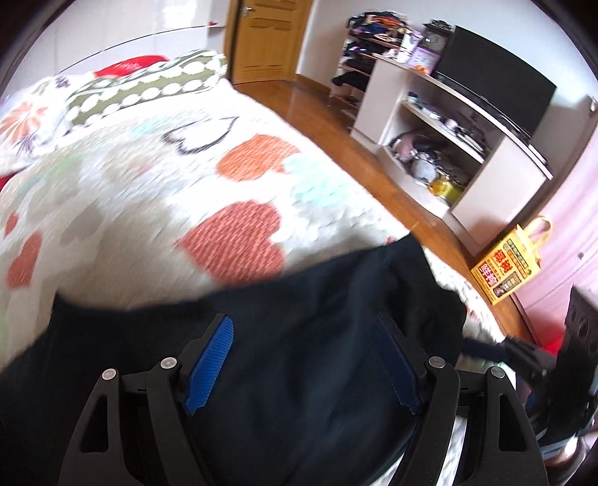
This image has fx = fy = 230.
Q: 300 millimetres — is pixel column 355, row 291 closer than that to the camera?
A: Yes.
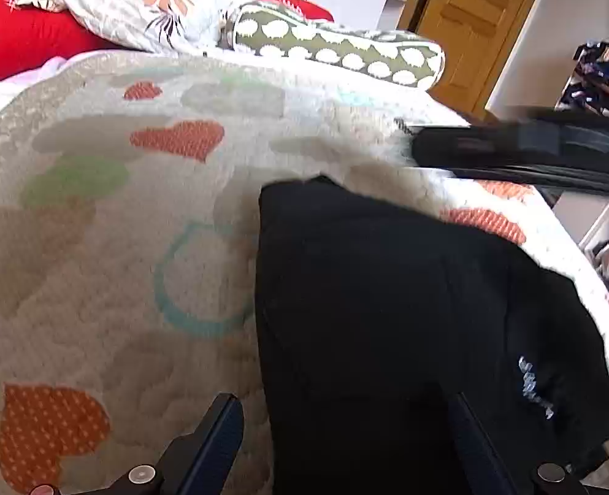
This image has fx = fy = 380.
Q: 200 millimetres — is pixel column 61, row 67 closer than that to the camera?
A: No.
